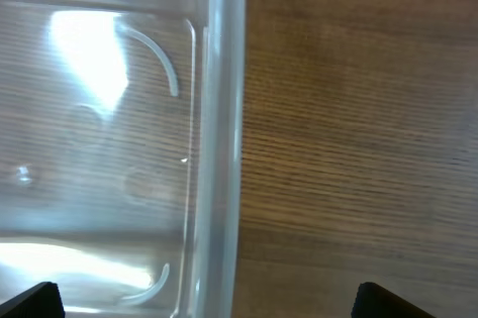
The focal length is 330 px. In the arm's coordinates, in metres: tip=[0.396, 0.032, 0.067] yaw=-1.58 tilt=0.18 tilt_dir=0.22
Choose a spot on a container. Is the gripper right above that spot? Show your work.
Container: pixel (65, 99)
Where the gripper would land: (216, 205)
Error right in the picture ≈ -0.074 m
Error up in the picture ≈ 0.053 m
Picture right, in the arm's axes = (cos(yaw), sin(yaw)) = (cos(-1.58), sin(-1.58)) = (-0.009, -1.000)
Picture up, in the arm's axes = (-sin(yaw), cos(yaw)) = (1.000, -0.009)
Move = error right × picture right + error up × picture up = -0.074 × (-0.009, -1.000) + 0.053 × (1.000, -0.009) = (0.054, 0.074) m
New position = tip + move = (0.396, 0.032) + (0.054, 0.074) = (0.450, 0.106) m
Length of the move = √(0.054² + 0.074²) = 0.092 m
Lined up (within 0.02 m)? 0.092 ≥ 0.02, so no
